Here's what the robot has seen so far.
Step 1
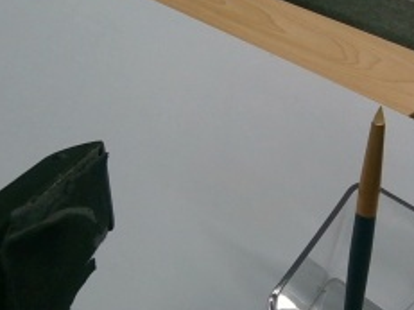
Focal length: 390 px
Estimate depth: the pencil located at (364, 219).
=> approximately 13.4 cm
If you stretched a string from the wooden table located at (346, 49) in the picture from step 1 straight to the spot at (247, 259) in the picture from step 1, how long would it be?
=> approximately 23.1 cm
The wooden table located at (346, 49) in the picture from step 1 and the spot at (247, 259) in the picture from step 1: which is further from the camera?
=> the wooden table located at (346, 49) in the picture from step 1
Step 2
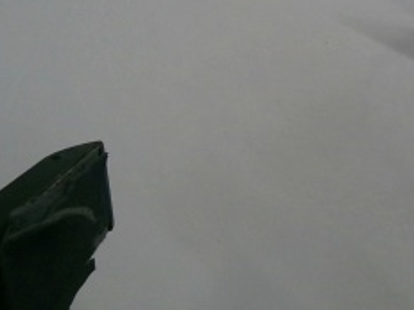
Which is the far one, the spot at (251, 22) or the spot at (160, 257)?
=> the spot at (251, 22)
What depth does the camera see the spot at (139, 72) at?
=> approximately 27.0 cm
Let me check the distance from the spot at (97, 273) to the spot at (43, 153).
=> approximately 8.5 cm
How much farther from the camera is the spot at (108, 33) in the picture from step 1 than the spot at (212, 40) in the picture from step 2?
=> 10.6 cm
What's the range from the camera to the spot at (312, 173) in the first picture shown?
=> approximately 26.0 cm
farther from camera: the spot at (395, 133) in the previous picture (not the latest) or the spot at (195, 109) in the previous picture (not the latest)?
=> the spot at (195, 109) in the previous picture (not the latest)
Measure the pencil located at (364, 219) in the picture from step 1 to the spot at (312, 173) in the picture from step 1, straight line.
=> approximately 12.8 cm
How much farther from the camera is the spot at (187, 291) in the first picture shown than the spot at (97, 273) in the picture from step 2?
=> 3.1 cm
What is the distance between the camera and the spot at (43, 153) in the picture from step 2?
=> approximately 24.3 cm
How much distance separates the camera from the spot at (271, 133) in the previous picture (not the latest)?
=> approximately 28.4 cm
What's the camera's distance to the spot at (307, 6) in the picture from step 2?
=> approximately 28.5 cm
